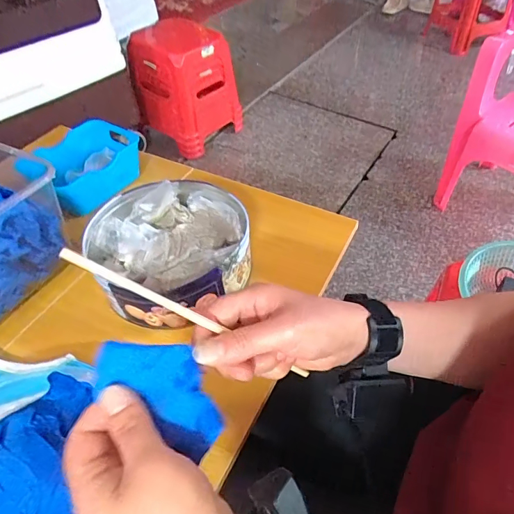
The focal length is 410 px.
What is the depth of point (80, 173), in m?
0.600
